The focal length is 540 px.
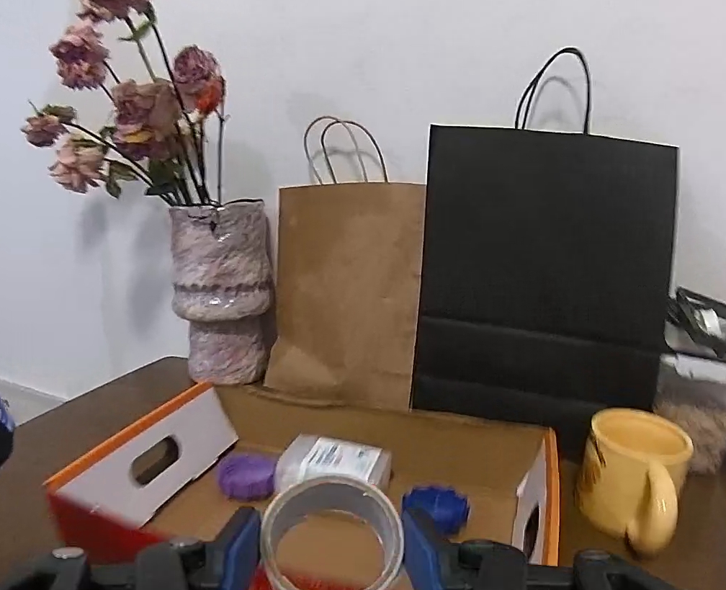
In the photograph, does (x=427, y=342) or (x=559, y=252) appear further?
(x=427, y=342)

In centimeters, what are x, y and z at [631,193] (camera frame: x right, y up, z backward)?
(25.0, 10.4, -45.5)

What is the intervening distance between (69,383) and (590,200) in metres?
1.02

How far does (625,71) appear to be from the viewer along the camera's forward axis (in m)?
0.53

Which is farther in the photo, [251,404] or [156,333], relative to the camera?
[156,333]

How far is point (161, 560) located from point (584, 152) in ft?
1.63

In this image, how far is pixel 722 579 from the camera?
30.6cm

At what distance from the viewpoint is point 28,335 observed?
1.03 meters

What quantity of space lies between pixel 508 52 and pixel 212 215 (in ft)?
1.33

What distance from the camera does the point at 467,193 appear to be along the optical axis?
20.64 inches

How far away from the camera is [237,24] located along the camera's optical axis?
69.8 cm

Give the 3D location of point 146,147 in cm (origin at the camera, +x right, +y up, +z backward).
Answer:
(-24.0, 17.6, -56.1)

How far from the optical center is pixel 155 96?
53.6 cm

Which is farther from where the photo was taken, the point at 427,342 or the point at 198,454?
the point at 427,342

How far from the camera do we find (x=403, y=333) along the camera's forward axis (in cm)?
59.8

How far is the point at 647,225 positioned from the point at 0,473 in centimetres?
68.4

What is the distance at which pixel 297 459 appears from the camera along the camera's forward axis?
1.357ft
